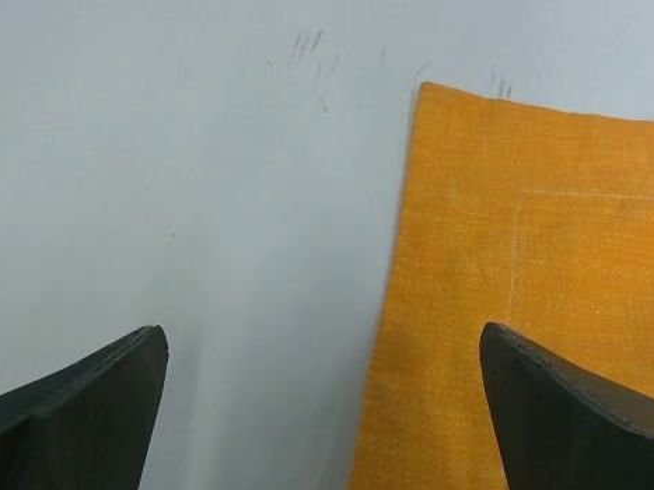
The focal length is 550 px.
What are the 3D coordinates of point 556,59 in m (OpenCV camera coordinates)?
(0.104, -0.084, 0.252)

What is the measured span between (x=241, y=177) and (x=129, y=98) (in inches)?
2.75

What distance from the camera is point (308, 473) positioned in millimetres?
172

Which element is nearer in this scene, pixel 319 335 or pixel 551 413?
pixel 551 413

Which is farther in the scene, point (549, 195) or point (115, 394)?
point (549, 195)

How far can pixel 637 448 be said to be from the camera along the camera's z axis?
0.241ft

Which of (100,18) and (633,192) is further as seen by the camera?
(100,18)

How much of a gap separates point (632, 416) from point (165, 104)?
0.724ft

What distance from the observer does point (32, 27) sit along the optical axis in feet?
0.892

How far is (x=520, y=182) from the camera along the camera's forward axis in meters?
0.220

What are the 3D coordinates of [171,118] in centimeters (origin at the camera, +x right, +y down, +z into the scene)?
(-6.9, -5.6, 24.2)

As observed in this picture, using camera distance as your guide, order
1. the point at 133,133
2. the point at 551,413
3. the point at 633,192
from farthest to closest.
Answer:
the point at 133,133
the point at 633,192
the point at 551,413

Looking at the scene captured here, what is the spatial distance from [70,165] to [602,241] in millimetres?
216

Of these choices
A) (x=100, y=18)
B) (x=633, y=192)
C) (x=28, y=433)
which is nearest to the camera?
(x=28, y=433)

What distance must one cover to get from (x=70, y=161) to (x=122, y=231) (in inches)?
1.77

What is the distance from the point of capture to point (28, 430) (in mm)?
80

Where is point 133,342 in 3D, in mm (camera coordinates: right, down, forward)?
(-46, 23, 128)

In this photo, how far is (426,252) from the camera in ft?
0.679

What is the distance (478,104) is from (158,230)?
145 mm

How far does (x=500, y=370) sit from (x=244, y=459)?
90mm

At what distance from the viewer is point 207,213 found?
8.60 inches

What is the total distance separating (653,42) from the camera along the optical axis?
0.255 m

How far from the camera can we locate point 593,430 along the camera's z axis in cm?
8.6
